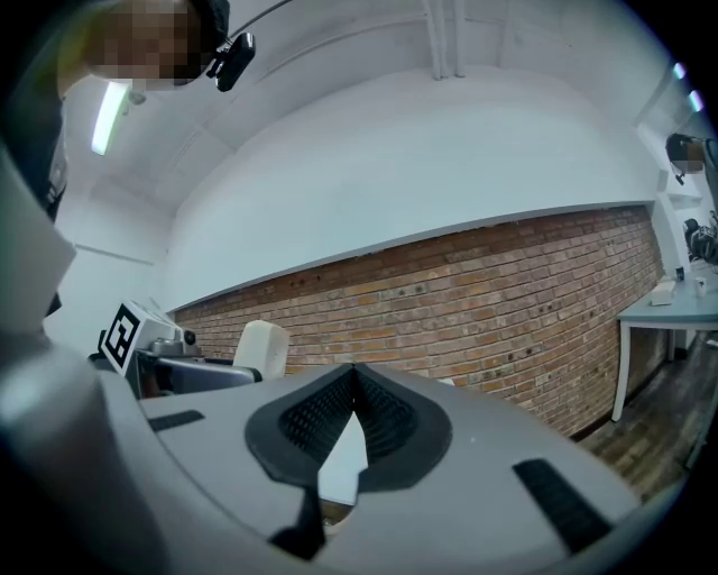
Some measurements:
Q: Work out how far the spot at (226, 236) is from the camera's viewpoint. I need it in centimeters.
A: 114.0cm.
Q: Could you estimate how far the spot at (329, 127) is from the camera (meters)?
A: 0.968m.
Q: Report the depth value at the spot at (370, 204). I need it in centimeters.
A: 77.8cm.
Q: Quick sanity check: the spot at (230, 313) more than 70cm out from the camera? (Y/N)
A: Y.
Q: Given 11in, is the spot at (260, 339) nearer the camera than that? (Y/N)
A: Y.
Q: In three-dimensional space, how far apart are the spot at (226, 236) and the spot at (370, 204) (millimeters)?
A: 1185mm.
